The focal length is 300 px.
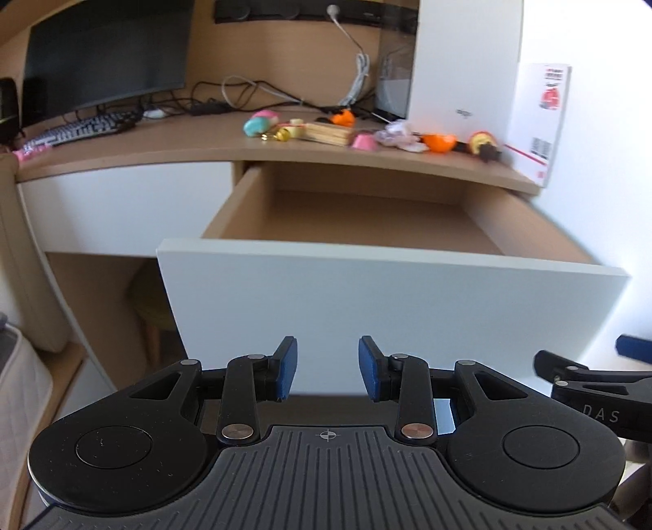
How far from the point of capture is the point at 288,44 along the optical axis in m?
0.693

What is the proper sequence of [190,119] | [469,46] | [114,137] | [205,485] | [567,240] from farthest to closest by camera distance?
[190,119]
[114,137]
[469,46]
[567,240]
[205,485]

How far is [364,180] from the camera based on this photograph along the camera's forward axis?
0.553m

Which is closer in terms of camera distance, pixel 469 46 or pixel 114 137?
pixel 469 46

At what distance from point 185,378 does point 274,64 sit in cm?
90.9

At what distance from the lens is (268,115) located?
0.423 metres

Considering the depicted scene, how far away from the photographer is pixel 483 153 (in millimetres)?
445

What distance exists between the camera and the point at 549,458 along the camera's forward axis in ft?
0.144

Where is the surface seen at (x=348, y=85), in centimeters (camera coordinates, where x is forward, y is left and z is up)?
(77.1, -5.7, 54.0)

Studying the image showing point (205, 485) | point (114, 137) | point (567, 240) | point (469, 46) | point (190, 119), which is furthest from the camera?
point (190, 119)

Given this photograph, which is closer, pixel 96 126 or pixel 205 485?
pixel 205 485

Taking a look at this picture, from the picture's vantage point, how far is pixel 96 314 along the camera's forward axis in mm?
647

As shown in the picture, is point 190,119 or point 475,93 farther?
point 190,119

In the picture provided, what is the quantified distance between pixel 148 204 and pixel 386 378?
1.434ft

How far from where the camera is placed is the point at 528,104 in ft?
1.291

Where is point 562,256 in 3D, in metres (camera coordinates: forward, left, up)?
(0.305, -0.293, 0.021)

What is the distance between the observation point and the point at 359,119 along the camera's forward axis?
0.753 meters

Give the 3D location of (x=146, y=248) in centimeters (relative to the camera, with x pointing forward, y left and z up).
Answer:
(43.9, 29.6, 4.0)

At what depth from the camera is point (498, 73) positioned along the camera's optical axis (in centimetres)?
41.0

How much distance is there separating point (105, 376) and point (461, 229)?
0.949 meters

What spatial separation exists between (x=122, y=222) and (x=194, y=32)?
2.217ft

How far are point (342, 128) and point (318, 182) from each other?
0.152m
